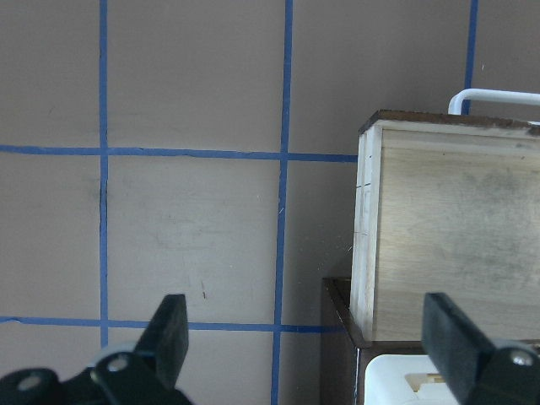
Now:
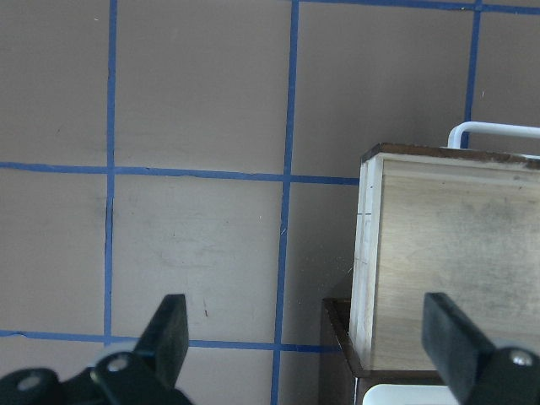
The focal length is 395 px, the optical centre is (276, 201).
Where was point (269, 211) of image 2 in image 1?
[267, 190]
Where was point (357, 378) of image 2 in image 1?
[359, 349]
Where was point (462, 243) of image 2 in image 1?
[464, 214]
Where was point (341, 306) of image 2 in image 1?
[341, 284]
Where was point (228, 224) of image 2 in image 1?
[225, 203]
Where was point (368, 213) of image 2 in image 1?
[367, 184]
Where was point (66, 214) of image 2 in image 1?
[59, 197]
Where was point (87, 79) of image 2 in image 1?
[78, 58]
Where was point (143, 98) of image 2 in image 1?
[136, 76]
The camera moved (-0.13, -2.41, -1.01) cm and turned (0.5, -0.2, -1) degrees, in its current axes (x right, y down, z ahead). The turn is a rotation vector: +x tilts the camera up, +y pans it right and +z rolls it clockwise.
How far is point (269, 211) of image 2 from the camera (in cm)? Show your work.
Match in image 1: (267, 190)
Lens distortion: small
Without the rotation = (267, 190) rotated by (-0.5, 0.2, 1) degrees = (269, 193)
Shift in y = 193 - 211 = -18 px
Pixels from centre = 193 - 201 = -8 px
Depth = (focal length · move down - pixels from centre · move ahead) / shift = (395 · (-2.41) - (-8) · (-1.01)) / (-18) = (-951.95 - 8.08) / (-18) = -960.03 / (-18) = 53.3 cm
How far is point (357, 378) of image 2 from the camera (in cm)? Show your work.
Match in image 1: (359, 349)
Lens distortion: small
Without the rotation = (359, 349) rotated by (-0.5, 0.2, 1) degrees = (358, 354)
Shift in y = 354 - 378 = -24 px
Pixels from centre = 354 - 201 = 153 px
Depth = (focal length · move down - pixels from centre · move ahead) / shift = (395 · (-2.41) - 153 · (-1.01)) / (-24) = (-951.95 - (-154.53)) / (-24) = -797.42 / (-24) = 33.2 cm
